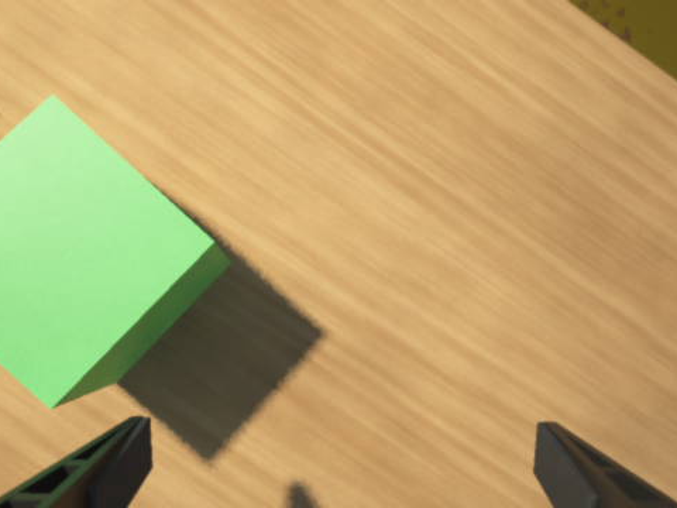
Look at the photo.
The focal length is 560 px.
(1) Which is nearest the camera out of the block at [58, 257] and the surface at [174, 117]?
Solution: the block at [58, 257]
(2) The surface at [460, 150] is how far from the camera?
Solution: approx. 20.2cm
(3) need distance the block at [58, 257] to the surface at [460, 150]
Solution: approx. 13.5cm
